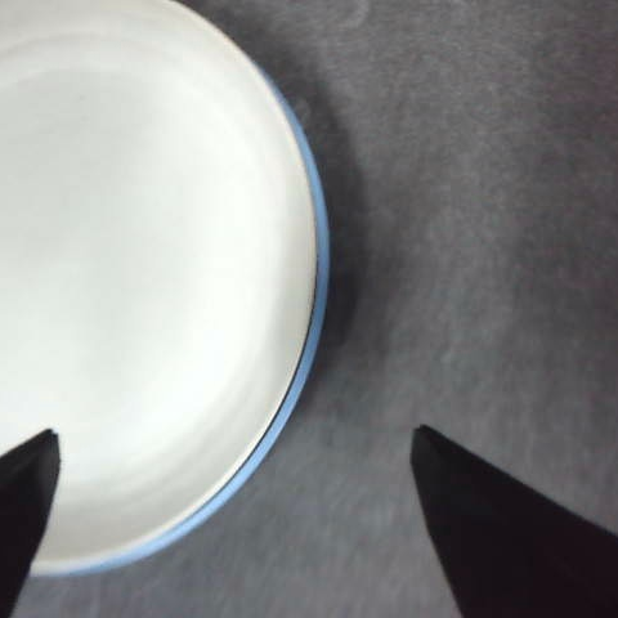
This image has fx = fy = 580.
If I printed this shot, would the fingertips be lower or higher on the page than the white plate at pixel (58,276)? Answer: lower
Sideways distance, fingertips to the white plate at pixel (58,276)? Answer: left by 7.1 centimeters
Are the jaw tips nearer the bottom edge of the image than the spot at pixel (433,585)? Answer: no
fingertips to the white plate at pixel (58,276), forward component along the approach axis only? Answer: approx. 11.7 centimeters
